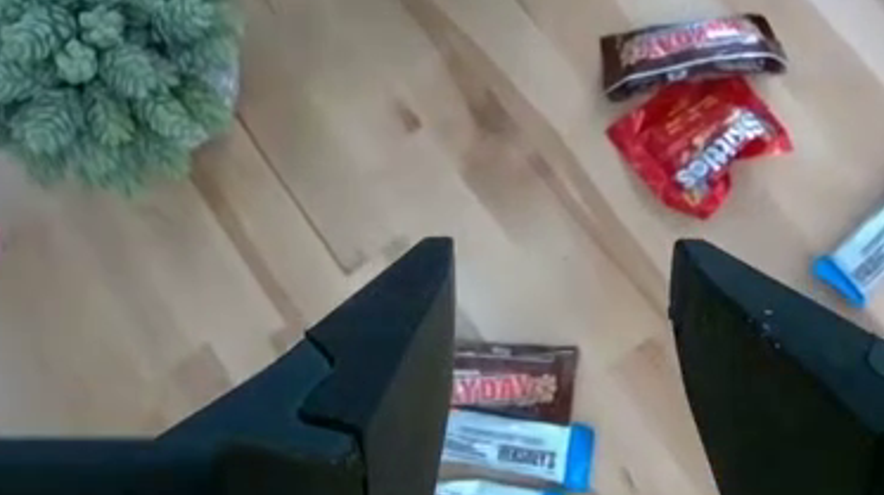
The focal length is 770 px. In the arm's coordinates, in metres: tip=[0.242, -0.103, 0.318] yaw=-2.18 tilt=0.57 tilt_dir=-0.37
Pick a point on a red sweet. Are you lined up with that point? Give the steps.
Red sweet: pixel (707, 124)
Going straight down, the gripper lands at: (617, 298)
Offset right in the image ≈ 0.051 m
Offset up in the image ≈ 0.094 m
Image right, in the arm's axes = (cos(yaw), sin(yaw)) = (cos(-2.18), sin(-2.18)) = (-0.572, -0.820)
Image up, in the arm's axes = (-sin(yaw), cos(yaw)) = (0.820, -0.572)
Move = offset right × image right + offset up × image up = 0.051 × (-0.572, -0.820) + 0.094 × (0.820, -0.572) = (0.048, -0.096) m
New position = tip + move = (0.242, -0.103) + (0.048, -0.096) = (0.290, -0.199) m
Distance to move = √(0.048² + (-0.096)²) = 0.107 m
Lined up (within 0.02 m)? 0.107 ≥ 0.02, so no
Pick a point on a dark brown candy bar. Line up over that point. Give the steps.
Dark brown candy bar: pixel (728, 46)
Going straight down, the gripper lands at: (617, 298)
Offset right in the image ≈ 0.063 m
Offset up in the image ≈ 0.134 m
Image right, in the arm's axes = (cos(yaw), sin(yaw)) = (cos(-2.18), sin(-2.18)) = (-0.572, -0.820)
Image up, in the arm's axes = (-sin(yaw), cos(yaw)) = (0.820, -0.572)
Move = offset right × image right + offset up × image up = 0.063 × (-0.572, -0.820) + 0.134 × (0.820, -0.572) = (0.074, -0.128) m
New position = tip + move = (0.242, -0.103) + (0.074, -0.128) = (0.316, -0.231) m
Distance to move = √(0.074² + (-0.128)²) = 0.148 m
Lined up before the move (within 0.02 m)? 0.148 ≥ 0.02, so no
